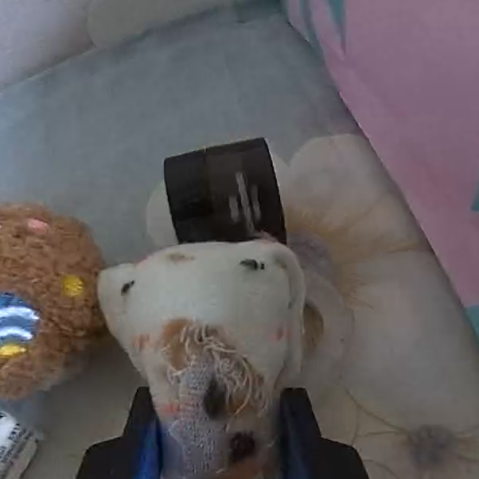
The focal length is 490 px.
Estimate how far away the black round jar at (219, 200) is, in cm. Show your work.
Real span ~ 2.6 cm
Edge pixels: (169, 210), (278, 189)
Span in the image = sqrt((278 - 169)**2 + (210 - 189)**2) = 111 px
Distance from the camera = focal length * real span / span in the image = 490 * 2.6 / 111 = 11.5 cm
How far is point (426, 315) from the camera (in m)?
0.124
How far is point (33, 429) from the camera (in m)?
0.119
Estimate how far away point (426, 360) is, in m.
0.119
